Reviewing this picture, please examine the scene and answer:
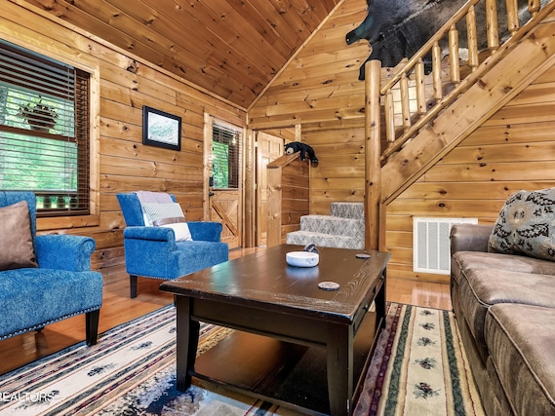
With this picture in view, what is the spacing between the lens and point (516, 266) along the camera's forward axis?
162 centimetres

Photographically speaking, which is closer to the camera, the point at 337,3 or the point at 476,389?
the point at 476,389

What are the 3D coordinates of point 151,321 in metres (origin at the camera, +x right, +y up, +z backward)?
(-0.82, -0.74, -2.09)

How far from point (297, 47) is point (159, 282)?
13.1 feet

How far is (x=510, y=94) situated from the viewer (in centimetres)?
283

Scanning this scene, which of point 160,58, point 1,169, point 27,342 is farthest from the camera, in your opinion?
point 160,58

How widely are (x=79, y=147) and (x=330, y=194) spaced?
3.20 meters

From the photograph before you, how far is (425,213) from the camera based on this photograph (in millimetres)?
3101

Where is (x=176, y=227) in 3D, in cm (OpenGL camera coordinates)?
(-89, -17, -281)

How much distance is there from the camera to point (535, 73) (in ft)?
9.14

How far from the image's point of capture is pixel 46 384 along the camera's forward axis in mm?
1372

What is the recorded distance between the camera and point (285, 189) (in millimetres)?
4085

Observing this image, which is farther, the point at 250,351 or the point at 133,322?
the point at 133,322

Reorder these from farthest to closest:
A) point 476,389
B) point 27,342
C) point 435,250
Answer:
point 435,250 > point 27,342 > point 476,389

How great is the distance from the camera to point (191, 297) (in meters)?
1.26

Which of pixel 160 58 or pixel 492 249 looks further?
pixel 160 58

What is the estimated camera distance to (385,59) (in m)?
4.29

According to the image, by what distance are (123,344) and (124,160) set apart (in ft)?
7.02

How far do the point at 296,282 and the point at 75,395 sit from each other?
996mm

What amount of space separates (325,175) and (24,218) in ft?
12.3

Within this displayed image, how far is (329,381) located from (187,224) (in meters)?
2.21

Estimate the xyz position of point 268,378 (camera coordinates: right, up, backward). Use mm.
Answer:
(-35, -681, -1281)

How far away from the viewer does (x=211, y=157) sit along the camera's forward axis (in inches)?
179
